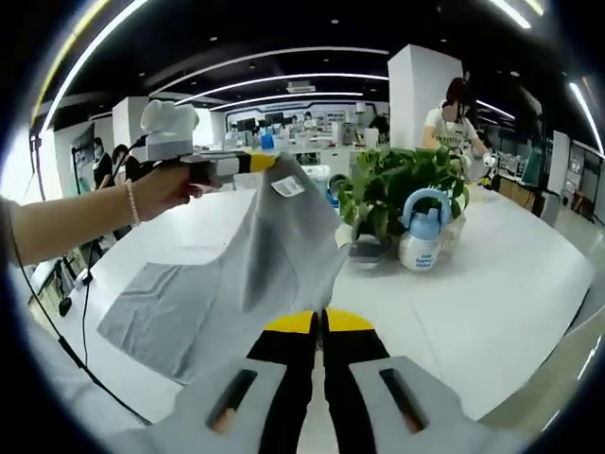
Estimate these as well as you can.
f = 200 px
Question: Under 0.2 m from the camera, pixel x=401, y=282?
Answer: No.

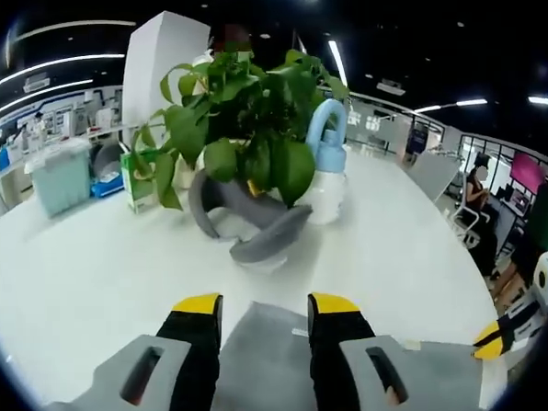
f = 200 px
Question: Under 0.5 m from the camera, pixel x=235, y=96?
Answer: Yes.

